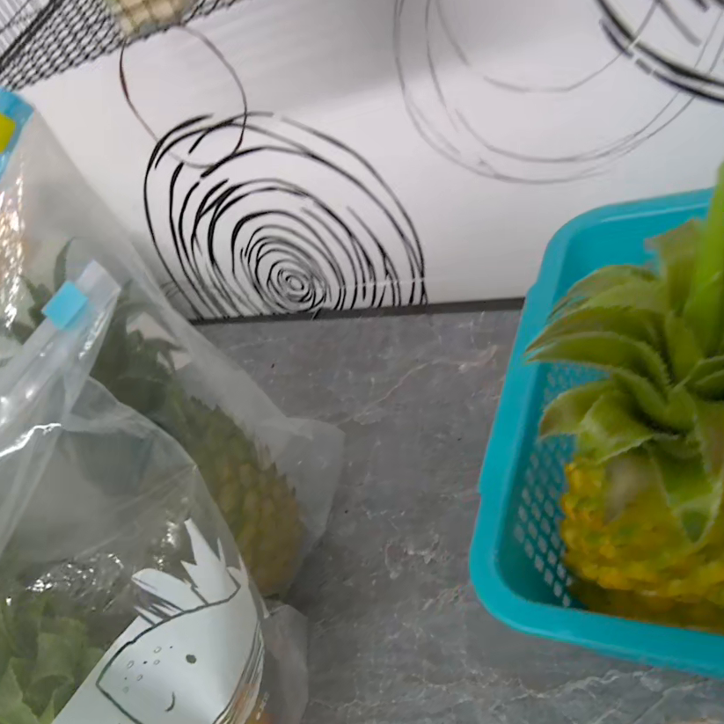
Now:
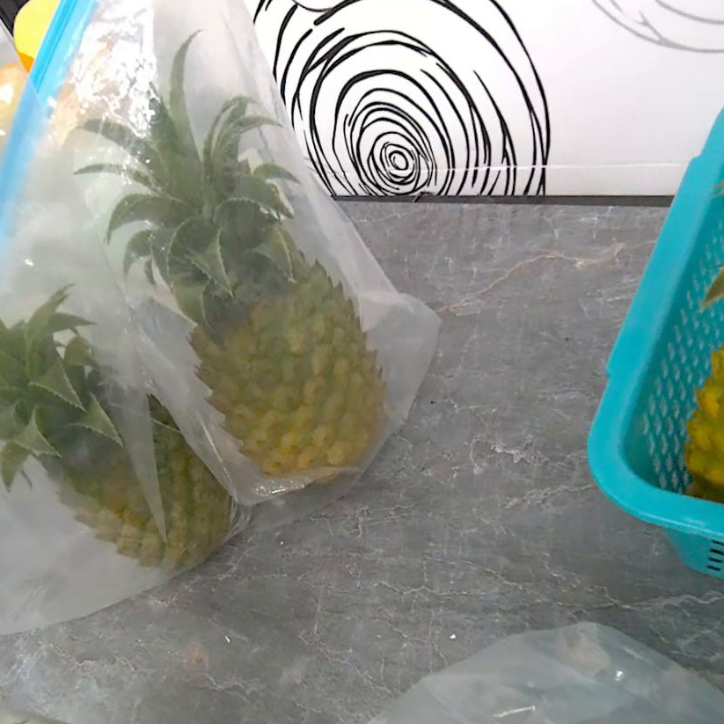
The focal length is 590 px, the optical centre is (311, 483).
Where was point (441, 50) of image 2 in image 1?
[315, 192]
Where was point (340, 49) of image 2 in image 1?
[226, 196]
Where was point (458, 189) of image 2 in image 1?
[351, 303]
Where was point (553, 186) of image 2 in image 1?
[434, 295]
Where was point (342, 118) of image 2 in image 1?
[238, 251]
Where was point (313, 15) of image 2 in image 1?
[199, 170]
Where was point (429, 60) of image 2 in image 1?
[307, 200]
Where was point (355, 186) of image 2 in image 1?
[260, 307]
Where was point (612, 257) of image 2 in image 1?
[489, 359]
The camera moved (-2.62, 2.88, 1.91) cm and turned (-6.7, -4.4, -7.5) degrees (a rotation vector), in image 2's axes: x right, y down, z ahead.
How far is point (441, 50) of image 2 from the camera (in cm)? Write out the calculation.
In image 1: (315, 192)
Lens distortion: small, but non-square pixels can throw off triangulation
Estimated depth: about 48.3 cm
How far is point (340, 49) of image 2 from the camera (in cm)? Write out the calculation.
In image 1: (226, 196)
Lens distortion: small, but non-square pixels can throw off triangulation
Estimated depth: about 53.0 cm
